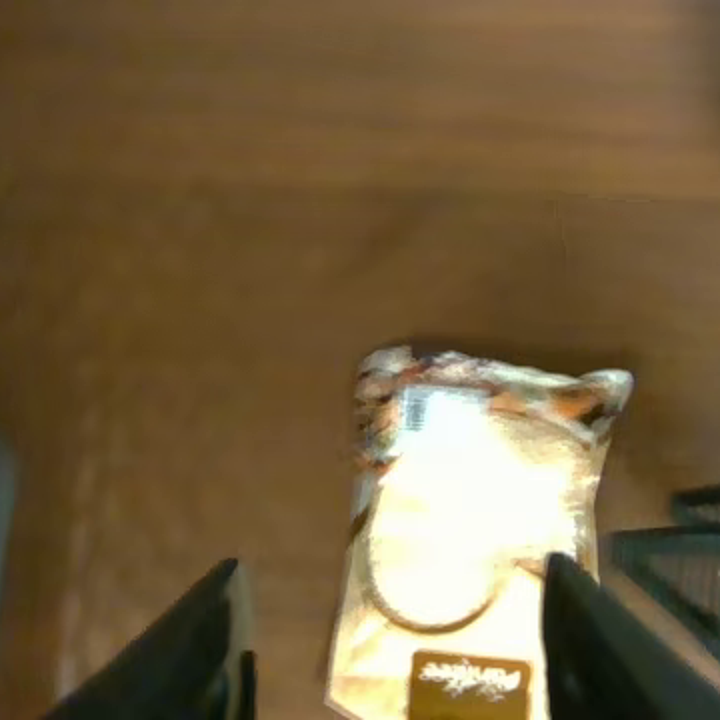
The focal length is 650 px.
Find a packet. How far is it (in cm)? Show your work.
Location: (485, 431)
Edges: (354, 530), (595, 554)
Size in the image = √((595 − 354)² + (554 − 530)²) = 242 px
True size ≈ 13.9 cm
Depth = focal length × true size / size in the image = 650 × 13.9 / 242 = 37.3 cm
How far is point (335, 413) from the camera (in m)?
0.399
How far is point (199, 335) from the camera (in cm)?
40.4
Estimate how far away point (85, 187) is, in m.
0.417
